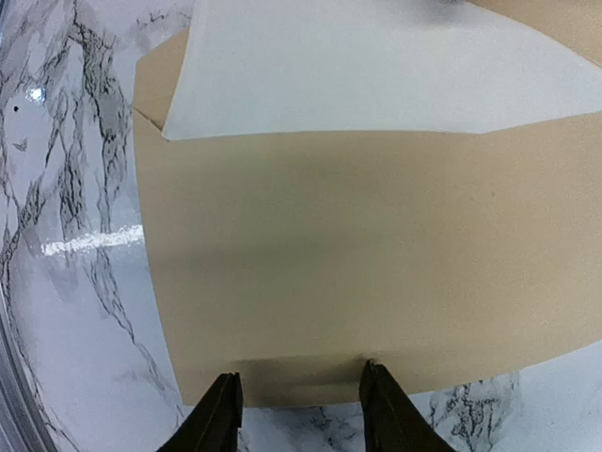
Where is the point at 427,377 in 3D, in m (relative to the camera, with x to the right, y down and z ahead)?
(0.045, 0.051, 0.094)

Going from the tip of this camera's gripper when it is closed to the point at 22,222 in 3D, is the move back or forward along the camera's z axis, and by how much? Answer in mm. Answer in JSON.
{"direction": "forward", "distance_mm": 19}

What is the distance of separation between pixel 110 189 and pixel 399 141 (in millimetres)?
100

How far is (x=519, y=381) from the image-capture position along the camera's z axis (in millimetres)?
90

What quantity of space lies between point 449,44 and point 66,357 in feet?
0.640

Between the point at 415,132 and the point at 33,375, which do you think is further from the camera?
the point at 33,375

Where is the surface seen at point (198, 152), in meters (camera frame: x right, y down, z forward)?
(-0.031, -0.023, 0.100)

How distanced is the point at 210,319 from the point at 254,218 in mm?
37

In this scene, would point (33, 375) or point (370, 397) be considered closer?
point (370, 397)

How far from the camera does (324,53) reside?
9.4 centimetres

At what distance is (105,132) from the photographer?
0.342ft

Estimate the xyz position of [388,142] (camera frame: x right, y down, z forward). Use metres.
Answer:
(0.028, -0.024, 0.093)

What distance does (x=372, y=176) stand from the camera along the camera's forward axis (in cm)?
9.4

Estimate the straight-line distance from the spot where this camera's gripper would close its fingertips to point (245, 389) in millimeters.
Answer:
20

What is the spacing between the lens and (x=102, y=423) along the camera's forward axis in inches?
4.39

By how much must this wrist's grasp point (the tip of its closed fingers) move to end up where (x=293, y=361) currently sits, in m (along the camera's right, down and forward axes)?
(-0.001, -0.008, 0.005)

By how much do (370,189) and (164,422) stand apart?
117 millimetres

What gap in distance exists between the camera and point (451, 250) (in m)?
0.092

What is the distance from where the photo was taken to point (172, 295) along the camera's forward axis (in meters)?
0.103

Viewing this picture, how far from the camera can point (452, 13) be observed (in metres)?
0.088

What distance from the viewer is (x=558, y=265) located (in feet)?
0.285

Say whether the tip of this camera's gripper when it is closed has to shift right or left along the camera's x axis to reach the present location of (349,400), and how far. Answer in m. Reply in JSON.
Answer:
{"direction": "right", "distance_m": 0.018}

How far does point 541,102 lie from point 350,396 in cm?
12.2

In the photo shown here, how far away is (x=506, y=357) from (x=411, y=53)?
4.25 inches

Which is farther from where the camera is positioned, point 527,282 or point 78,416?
point 78,416
